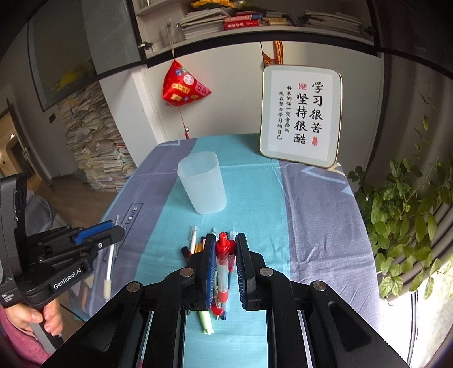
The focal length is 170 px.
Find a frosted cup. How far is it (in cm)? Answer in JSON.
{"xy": [195, 165], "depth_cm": 31.8}
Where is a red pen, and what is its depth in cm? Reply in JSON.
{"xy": [224, 245], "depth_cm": 11.5}
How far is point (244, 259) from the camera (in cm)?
8.8
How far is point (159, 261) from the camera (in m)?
0.27
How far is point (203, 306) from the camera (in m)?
0.07
